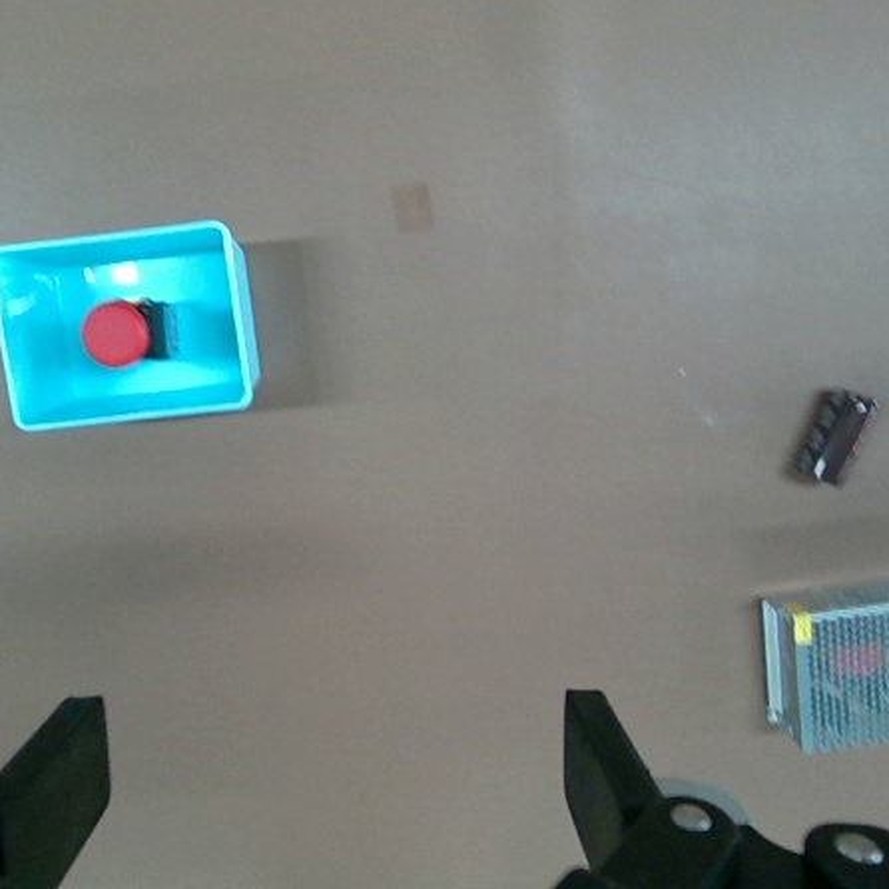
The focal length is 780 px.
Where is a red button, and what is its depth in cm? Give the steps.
Location: (114, 329)
Opposite edges: (100, 304), (130, 363)
Apparent span = sqrt((130 - 100)^2 + (363 - 304)^2) = 66 px
Real span: about 3.7 cm
Depth = focal length * real span / apparent span = 780 * 3.7 / 66 = 43.7 cm
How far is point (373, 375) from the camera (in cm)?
52.3
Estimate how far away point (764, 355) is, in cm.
51.7
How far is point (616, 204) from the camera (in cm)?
50.3
